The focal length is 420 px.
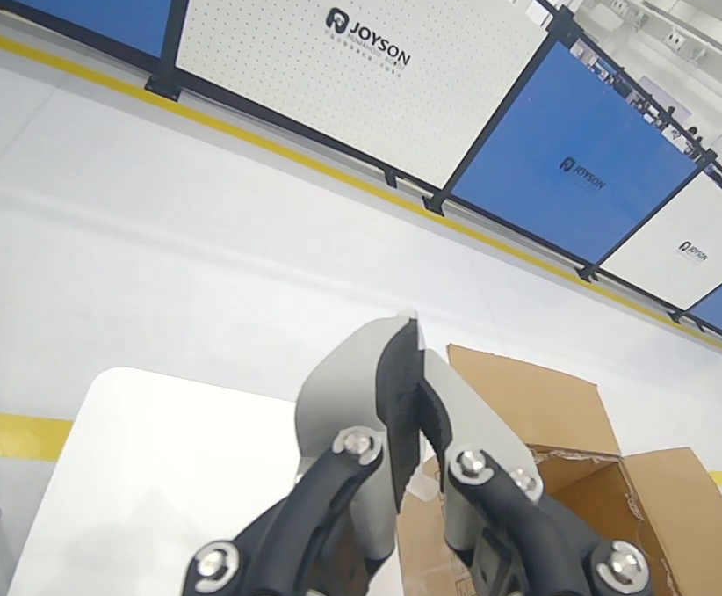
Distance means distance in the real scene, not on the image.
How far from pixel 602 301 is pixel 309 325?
2.290 m

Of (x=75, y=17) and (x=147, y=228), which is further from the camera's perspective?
(x=75, y=17)

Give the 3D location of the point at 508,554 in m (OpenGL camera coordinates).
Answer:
(0.027, -0.048, -0.070)

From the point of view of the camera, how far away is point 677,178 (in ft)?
8.091

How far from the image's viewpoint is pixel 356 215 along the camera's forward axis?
2.148m

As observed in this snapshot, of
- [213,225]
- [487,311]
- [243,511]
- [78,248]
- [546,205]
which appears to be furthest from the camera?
[546,205]

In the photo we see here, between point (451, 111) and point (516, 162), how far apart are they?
50.7cm

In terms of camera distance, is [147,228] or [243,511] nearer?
[243,511]

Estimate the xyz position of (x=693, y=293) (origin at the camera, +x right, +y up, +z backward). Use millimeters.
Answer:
(2704, 65, -3116)

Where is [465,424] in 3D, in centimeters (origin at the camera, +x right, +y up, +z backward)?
(2.5, -3.0, -9.7)

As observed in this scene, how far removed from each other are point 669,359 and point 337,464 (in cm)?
344.7

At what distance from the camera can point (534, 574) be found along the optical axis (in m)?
0.061

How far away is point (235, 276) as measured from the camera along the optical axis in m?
1.546

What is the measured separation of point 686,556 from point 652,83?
17.531 ft

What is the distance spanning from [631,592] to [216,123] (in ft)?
7.865

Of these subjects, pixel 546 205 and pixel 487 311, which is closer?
pixel 487 311

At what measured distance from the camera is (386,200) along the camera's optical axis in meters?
2.399

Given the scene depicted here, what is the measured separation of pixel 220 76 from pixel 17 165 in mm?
962

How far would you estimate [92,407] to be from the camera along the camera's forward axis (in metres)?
0.459

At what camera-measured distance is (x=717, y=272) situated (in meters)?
2.970

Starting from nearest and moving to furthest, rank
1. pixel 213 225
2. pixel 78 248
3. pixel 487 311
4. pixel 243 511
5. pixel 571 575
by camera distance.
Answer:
1. pixel 571 575
2. pixel 243 511
3. pixel 78 248
4. pixel 213 225
5. pixel 487 311

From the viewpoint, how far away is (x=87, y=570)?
1.171 feet

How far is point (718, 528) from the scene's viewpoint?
44.0 cm
